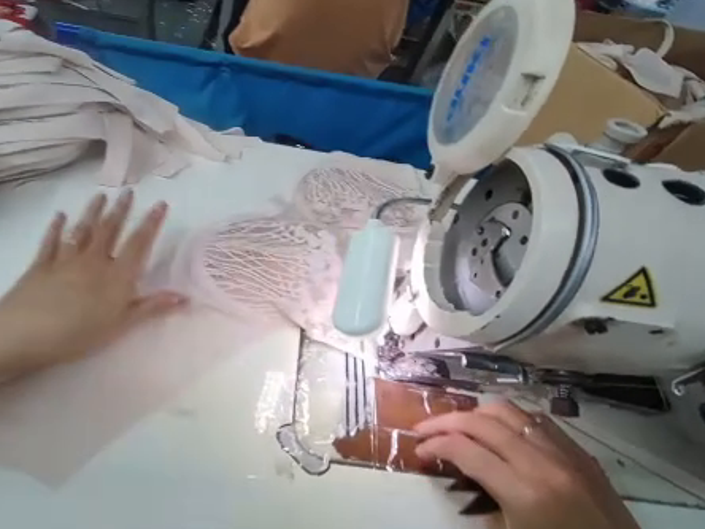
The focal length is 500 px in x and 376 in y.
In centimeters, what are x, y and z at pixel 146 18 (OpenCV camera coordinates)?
(-76.2, -121.6, 166.6)

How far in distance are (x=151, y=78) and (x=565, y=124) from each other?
1.917ft

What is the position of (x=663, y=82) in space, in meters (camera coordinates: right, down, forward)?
(0.391, -0.313, 0.685)

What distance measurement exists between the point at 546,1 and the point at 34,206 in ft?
1.35

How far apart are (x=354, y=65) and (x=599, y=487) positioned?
120.5 cm

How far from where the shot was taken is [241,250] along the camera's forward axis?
407mm

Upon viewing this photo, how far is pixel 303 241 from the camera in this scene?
1.403 feet

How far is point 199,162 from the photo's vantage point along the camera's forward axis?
494 mm

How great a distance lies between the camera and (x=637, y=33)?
2.345 feet

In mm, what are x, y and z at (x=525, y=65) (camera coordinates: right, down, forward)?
(65, -103, 197)

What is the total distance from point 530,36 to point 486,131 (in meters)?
0.05

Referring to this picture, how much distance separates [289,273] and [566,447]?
0.749 ft

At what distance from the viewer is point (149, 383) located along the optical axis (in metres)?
0.32

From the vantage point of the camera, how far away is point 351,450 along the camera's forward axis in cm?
34.5

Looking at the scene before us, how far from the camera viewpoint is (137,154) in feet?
1.50

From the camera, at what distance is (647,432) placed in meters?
0.43

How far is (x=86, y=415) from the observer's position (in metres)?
0.29
